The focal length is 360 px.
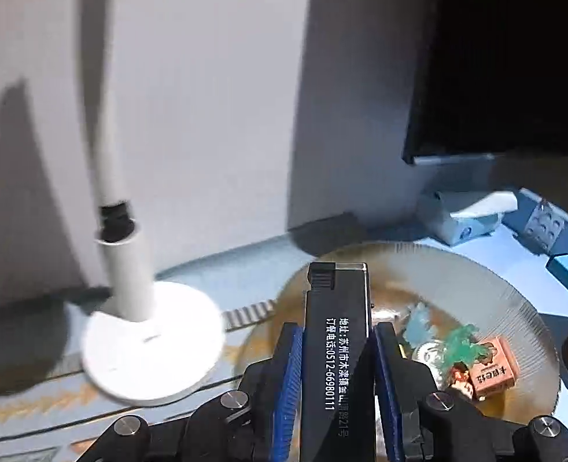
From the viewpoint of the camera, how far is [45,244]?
13.33 inches

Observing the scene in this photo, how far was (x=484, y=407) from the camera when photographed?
0.267m

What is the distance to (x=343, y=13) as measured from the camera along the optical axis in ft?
1.123

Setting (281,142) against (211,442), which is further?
(281,142)

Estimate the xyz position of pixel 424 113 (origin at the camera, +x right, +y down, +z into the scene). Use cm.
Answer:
(14.0, -12.2, 32.9)

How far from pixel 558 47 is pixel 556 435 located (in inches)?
21.59

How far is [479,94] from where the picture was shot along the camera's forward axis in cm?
34.2

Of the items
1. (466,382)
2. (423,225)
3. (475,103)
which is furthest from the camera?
(423,225)

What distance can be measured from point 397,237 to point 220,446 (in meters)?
0.497

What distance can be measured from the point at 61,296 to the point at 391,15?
1.724 ft

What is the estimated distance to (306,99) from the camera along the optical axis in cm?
38.7

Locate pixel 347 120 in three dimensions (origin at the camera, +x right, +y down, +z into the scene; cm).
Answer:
(7.6, -13.7, 42.2)

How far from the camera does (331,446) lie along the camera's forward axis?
100mm

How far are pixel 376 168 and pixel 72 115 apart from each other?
1.271 feet

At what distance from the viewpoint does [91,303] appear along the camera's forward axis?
0.382m

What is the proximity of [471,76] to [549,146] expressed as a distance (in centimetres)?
27.9

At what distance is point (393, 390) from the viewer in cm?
8.3

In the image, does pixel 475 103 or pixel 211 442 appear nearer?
pixel 211 442

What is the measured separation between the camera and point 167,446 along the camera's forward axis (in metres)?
0.068

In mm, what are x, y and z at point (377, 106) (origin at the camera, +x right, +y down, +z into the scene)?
(116, -161, 426)

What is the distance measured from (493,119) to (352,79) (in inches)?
7.22

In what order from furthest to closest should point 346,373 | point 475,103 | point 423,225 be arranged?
point 423,225
point 475,103
point 346,373

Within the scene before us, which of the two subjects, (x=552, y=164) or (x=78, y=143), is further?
(x=552, y=164)
